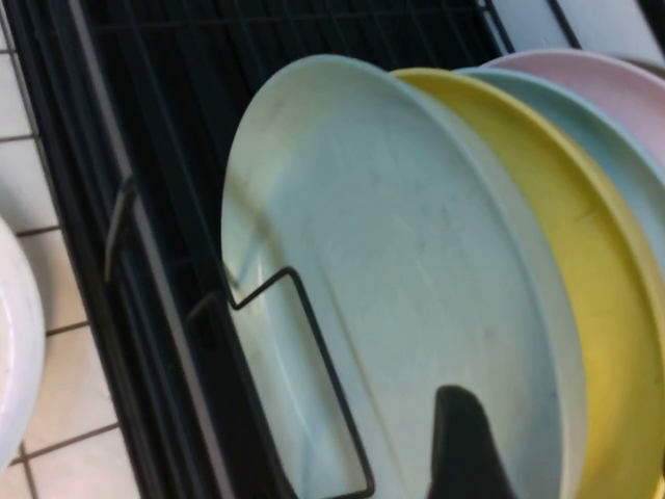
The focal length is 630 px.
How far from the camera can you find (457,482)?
8.2 centimetres

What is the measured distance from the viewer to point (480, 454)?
0.290 ft

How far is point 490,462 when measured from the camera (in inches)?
3.41

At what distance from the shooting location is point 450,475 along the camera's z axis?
8.4 cm
